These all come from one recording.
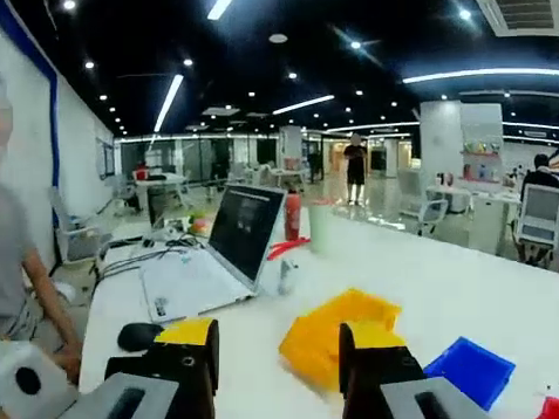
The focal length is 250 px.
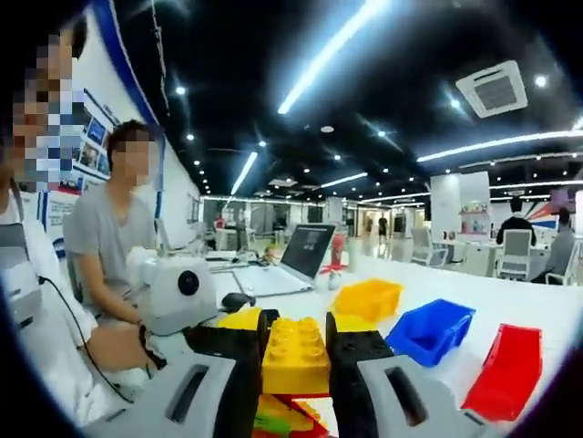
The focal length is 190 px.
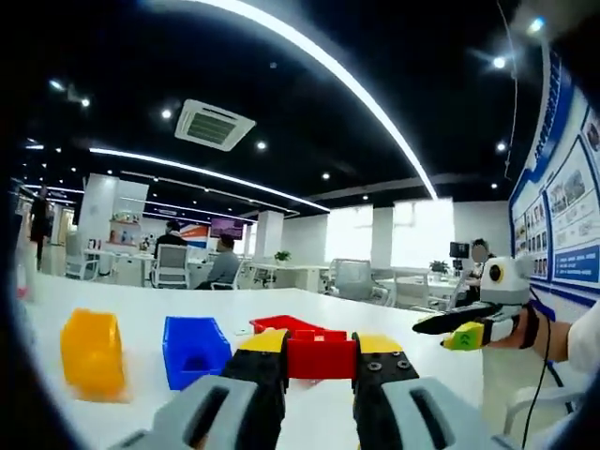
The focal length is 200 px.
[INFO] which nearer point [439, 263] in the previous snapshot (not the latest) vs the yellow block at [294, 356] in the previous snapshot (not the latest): The yellow block at [294, 356] in the previous snapshot (not the latest).
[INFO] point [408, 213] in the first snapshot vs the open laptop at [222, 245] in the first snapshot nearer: The open laptop at [222, 245] in the first snapshot.
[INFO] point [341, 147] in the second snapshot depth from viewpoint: 3.7m.
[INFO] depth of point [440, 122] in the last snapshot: 1.9m.
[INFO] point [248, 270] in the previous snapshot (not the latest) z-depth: 0.9m.
